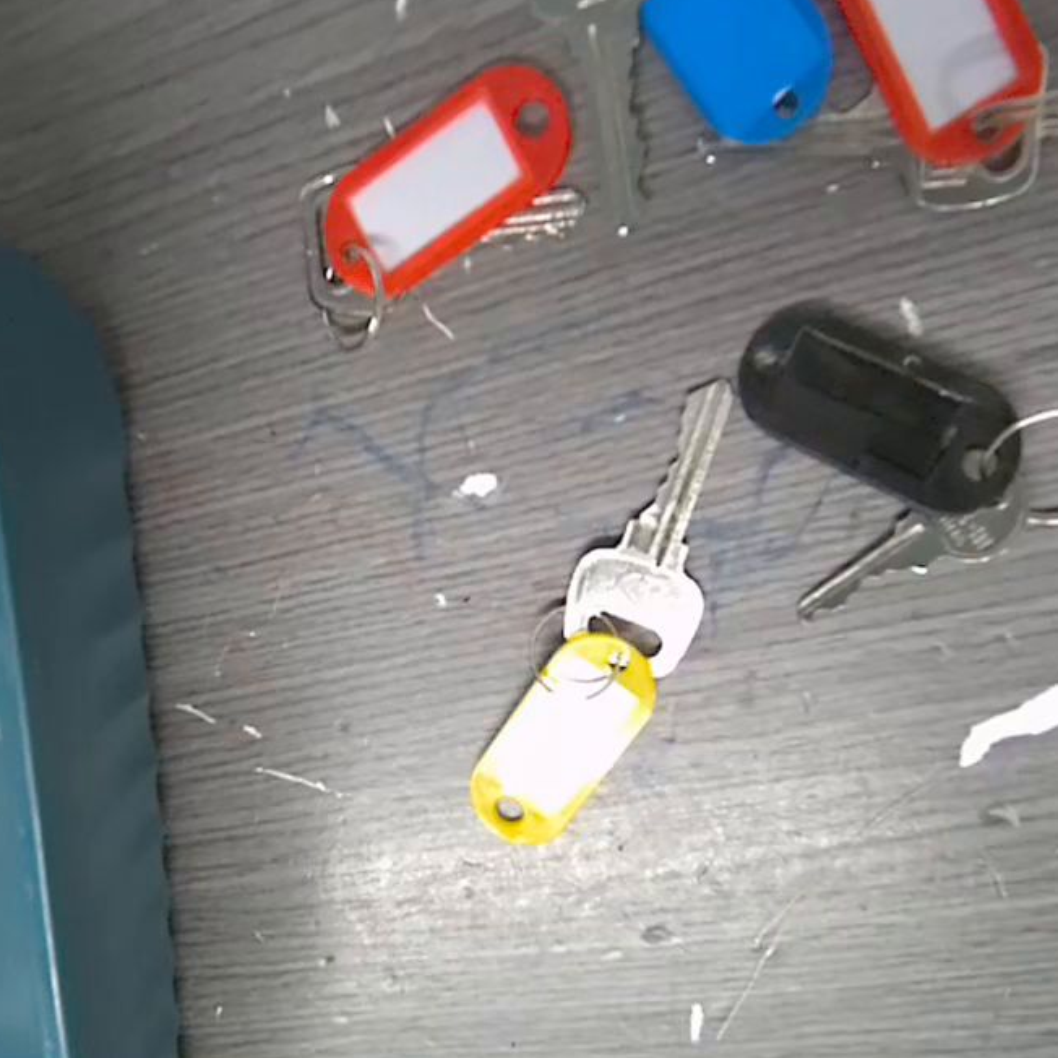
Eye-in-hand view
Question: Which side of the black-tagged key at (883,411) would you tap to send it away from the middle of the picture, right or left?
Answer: left

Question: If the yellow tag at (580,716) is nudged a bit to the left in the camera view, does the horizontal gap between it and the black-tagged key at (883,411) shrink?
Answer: no

